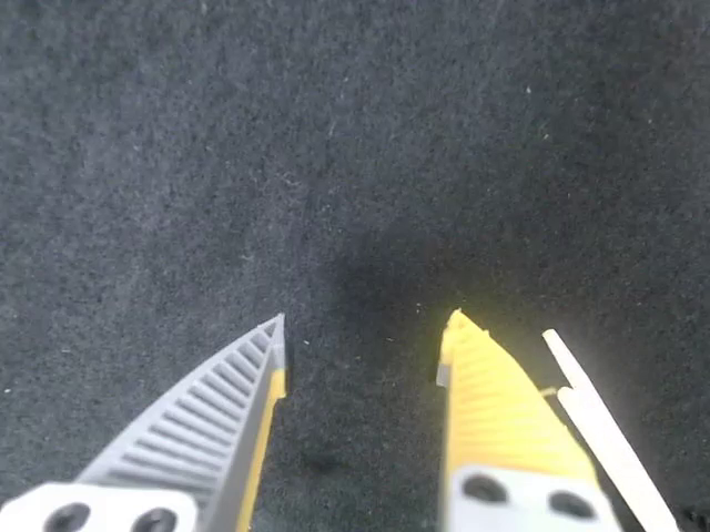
**Question:** Roughly how far is the spot at (321, 450) from the spot at (287, 210) in the actual scene in inches? Tell me briefly.
**Answer:** The distance is about 3.1 in.

**Question:** Find the depth of the counter at (334, 133). [inches] Tell me briefly.
**Answer:** Estimated at 5.2 in.

**Question:** distance from camera to the spot at (100, 59) in inches? Tell me briefly.
**Answer:** The spot at (100, 59) sits about 4.8 in away.

